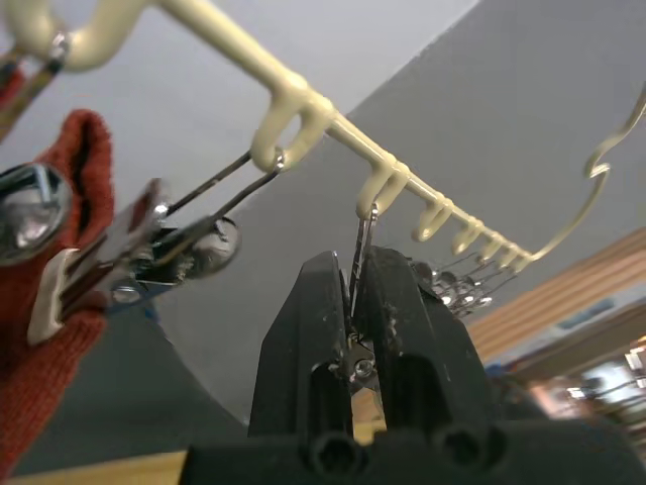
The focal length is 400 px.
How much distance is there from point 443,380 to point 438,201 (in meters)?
0.11

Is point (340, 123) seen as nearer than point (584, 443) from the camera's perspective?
No

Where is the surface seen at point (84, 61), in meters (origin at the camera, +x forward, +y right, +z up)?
(0.086, -0.052, 0.039)

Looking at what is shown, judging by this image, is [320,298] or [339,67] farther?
[339,67]

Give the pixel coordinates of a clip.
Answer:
[356, 265]

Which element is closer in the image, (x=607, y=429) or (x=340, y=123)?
(x=607, y=429)

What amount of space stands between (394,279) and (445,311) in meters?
0.01

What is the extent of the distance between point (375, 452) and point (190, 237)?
0.07 meters

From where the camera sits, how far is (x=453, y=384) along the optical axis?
62mm

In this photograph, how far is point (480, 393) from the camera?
0.06 metres

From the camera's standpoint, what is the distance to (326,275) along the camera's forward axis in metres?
0.09

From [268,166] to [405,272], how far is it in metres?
0.04

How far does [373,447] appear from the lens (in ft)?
0.17

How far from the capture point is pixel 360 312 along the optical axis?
0.09 meters

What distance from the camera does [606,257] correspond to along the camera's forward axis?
0.47 metres

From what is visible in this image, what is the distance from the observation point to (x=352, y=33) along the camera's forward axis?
0.61m

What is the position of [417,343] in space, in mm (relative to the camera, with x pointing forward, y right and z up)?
(65, 16, -17)

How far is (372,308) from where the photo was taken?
0.256ft
